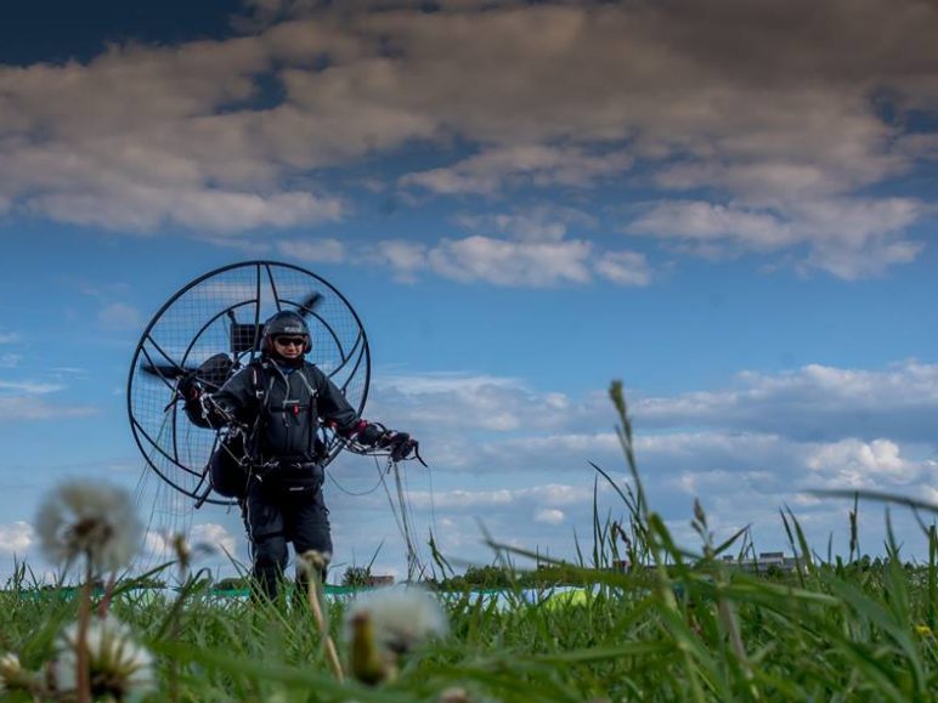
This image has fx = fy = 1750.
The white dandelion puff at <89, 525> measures 4.5 cm across.
